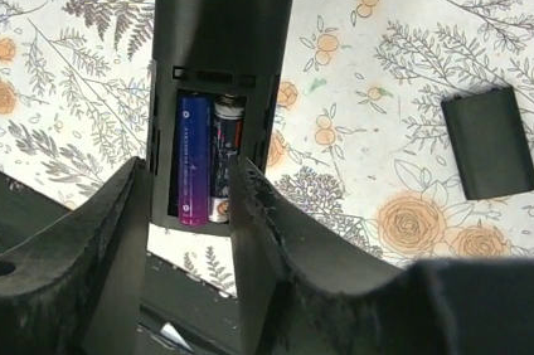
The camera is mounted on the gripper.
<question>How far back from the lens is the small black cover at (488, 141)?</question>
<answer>31.6 cm</answer>
